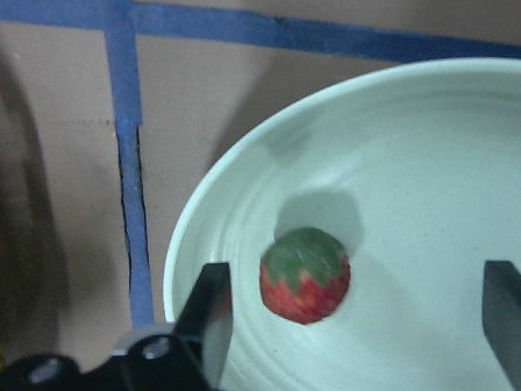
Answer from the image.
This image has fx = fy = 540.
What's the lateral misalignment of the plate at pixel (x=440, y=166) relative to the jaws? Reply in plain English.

Measured left/right from the fingertips, the plate at pixel (x=440, y=166) sits 1.1 in to the right.

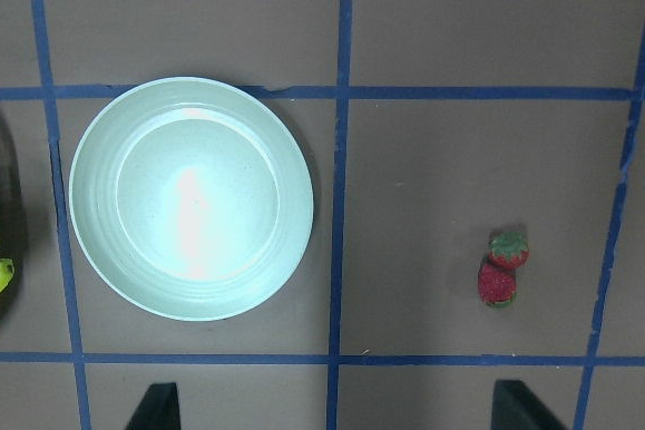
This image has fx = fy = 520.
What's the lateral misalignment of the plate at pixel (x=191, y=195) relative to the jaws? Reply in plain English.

Measured left/right from the fingertips, the plate at pixel (x=191, y=195) sits 4.2 in to the left.

